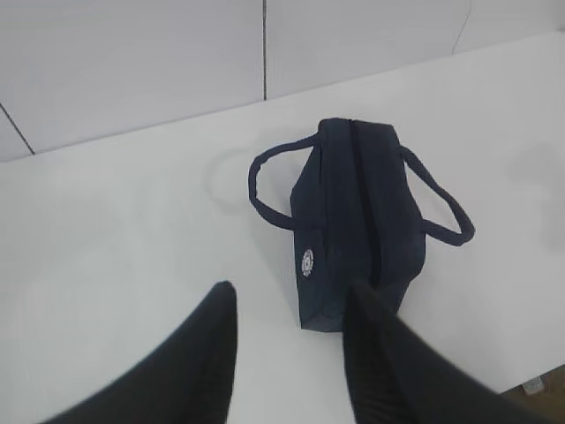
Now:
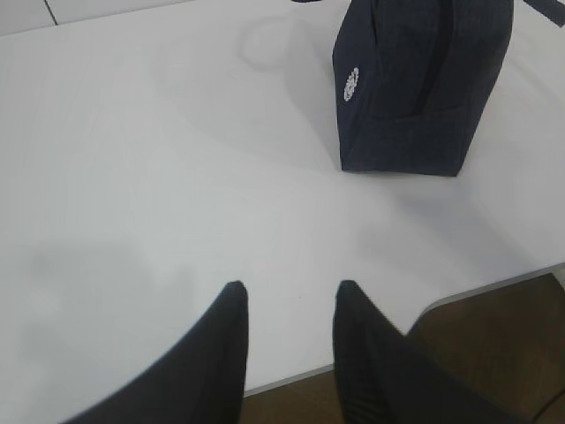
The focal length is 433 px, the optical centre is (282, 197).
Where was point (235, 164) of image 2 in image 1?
hidden
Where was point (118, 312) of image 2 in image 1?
out of view
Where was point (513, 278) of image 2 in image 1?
out of view
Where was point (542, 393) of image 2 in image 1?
out of view
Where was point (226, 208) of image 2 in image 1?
hidden
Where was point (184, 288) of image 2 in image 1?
out of view
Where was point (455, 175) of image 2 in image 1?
hidden
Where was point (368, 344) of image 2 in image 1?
on the gripper
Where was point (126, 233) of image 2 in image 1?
hidden
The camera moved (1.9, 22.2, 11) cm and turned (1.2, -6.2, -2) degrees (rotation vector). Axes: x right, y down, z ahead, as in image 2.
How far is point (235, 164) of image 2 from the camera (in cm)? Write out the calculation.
Match in image 1: hidden, so can't triangulate
Estimated depth ≈ 45.9 cm
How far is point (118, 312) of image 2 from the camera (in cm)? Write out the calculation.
Match in image 1: out of view, so can't triangulate
Estimated depth ≈ 36.5 cm
